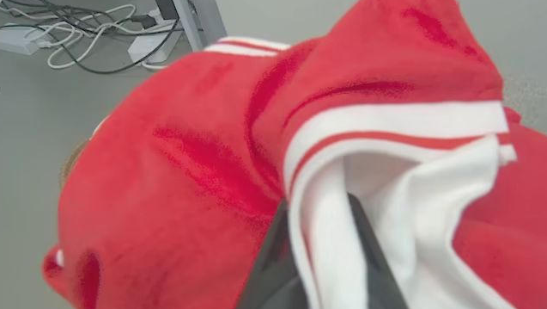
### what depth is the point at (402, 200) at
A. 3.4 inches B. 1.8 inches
A.

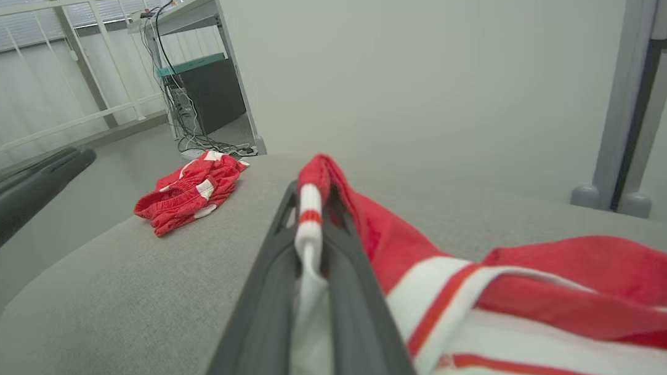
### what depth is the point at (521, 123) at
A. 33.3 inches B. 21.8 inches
B.

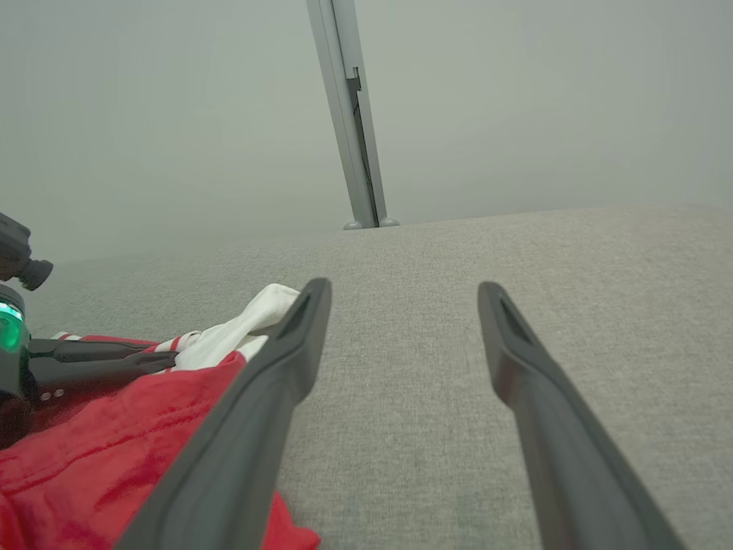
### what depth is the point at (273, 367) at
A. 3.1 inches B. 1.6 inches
A.

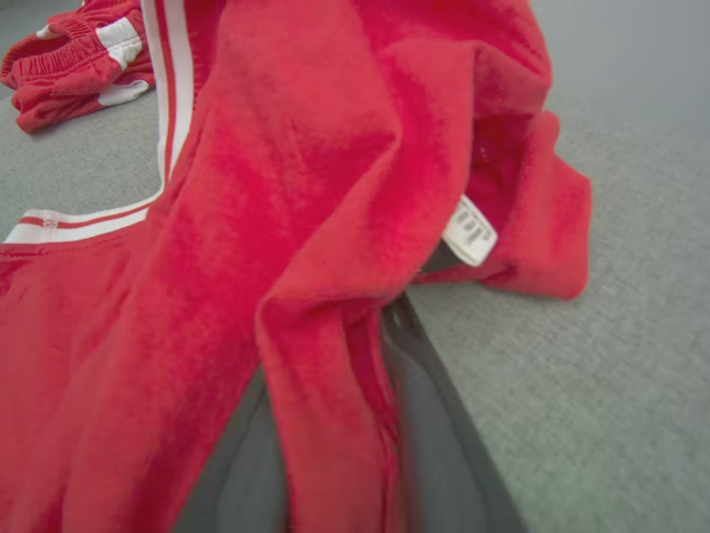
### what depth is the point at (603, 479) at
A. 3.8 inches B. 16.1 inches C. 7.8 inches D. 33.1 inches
A.

